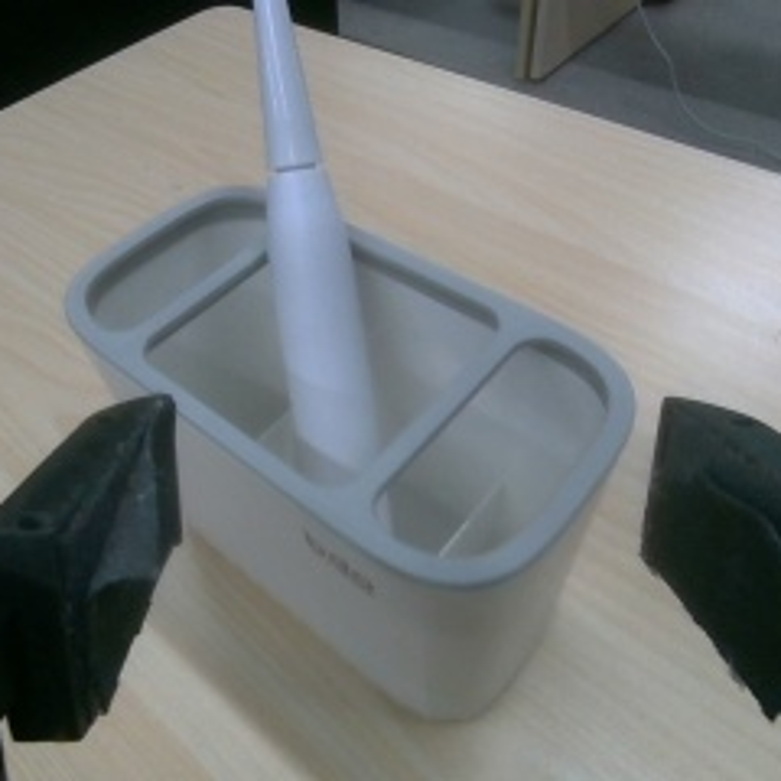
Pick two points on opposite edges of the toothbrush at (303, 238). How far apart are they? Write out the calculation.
Real span: about 2.2 cm
Edge pixels: (266, 244), (347, 233)
Apparent span = sqrt((347 - 266)^2 + (244 - 233)^2) = 82 px
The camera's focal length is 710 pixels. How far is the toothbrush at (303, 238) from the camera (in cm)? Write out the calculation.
Distance from the camera = focal length * real span / apparent span = 710 * 2.2 / 82 = 19.0 cm
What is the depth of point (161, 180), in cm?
41.8
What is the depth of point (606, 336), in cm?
32.2
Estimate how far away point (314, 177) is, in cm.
18.5
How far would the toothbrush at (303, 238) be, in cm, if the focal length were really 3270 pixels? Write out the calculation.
Distance from the camera = focal length * real span / apparent span = 3270 * 2.2 / 82 = 87.7 cm
